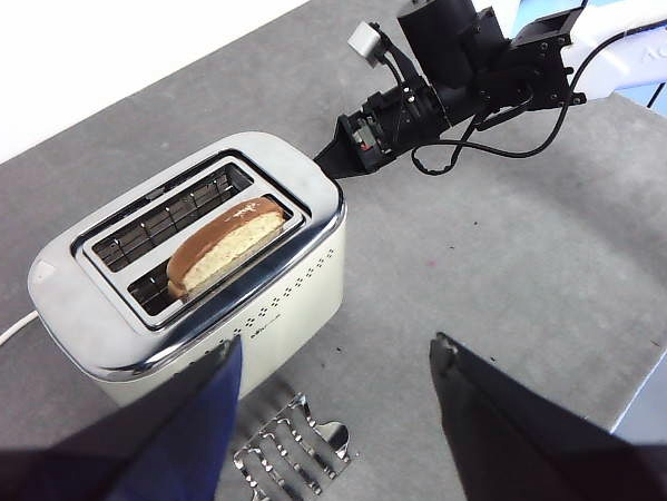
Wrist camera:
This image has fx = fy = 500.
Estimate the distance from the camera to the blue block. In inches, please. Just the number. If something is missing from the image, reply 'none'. none
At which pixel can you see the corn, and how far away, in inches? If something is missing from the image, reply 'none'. none
Where in the image can you see the toaster? If something is missing from the image, reply 'none'. <297, 275>
I'm wondering how far the spot at <508, 361> is from the spot at <209, 374>. In inches, please. Just the number. 19.7
